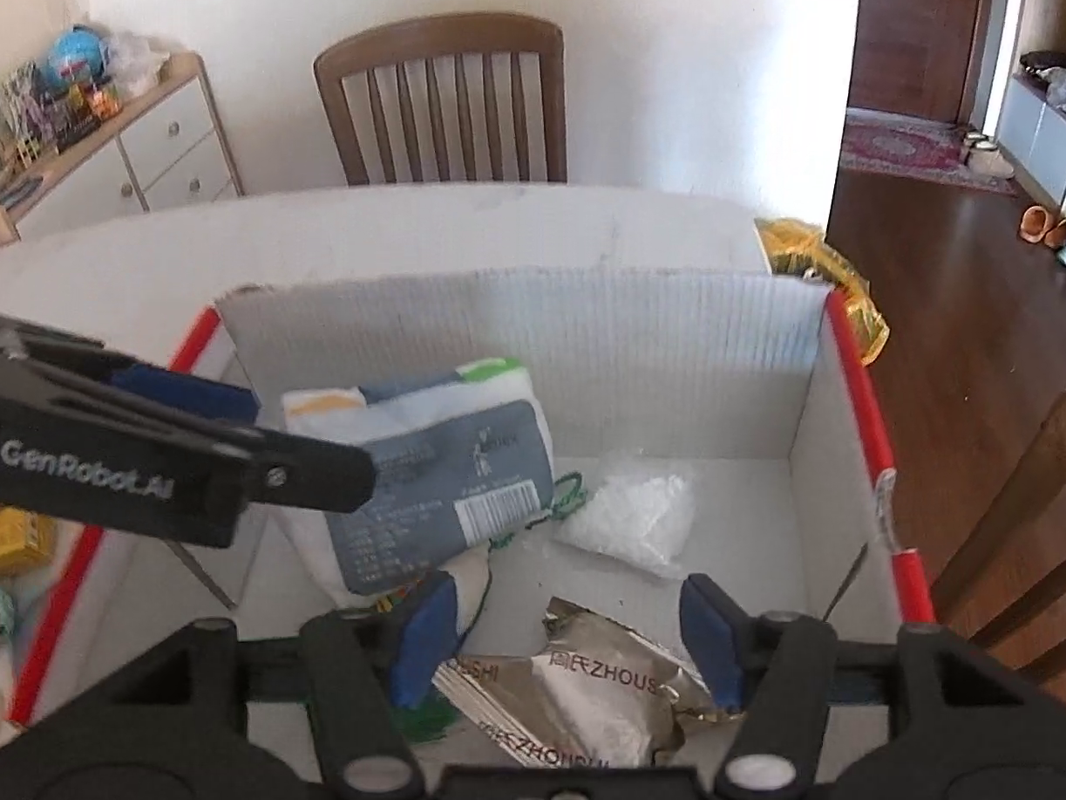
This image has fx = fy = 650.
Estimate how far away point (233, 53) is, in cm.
101.8
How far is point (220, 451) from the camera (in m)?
0.10
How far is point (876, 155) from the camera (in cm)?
211.0
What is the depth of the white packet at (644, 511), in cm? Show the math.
Actual size ≈ 4.8 cm
Edges: (589, 491), (691, 528)
Size in the image = √((691 - 589)² + (528 - 491)²) = 109 px
Distance = focal length · actual size / size in the image = 650 · 4.8 / 109 = 28.6 cm
